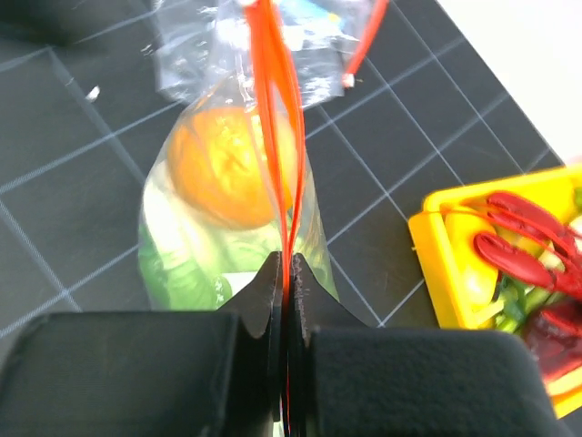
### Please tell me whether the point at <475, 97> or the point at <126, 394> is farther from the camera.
The point at <475, 97>

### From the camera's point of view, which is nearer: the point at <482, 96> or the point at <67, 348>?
The point at <67, 348>

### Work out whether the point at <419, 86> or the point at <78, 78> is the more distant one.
The point at <419, 86>

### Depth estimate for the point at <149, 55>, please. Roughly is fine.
Approx. 372 mm

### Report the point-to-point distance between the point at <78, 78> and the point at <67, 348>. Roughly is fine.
Approx. 392 mm

